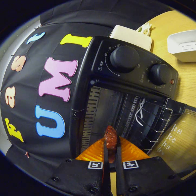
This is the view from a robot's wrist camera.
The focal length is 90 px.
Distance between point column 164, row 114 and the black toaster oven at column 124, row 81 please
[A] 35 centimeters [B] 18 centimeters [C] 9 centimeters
C
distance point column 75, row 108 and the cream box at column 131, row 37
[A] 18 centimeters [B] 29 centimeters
B
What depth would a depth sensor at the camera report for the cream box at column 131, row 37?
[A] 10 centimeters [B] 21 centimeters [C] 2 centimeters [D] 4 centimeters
B
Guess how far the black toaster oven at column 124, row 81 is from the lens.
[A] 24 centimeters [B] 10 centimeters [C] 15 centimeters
B
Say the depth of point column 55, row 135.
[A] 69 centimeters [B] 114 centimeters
A
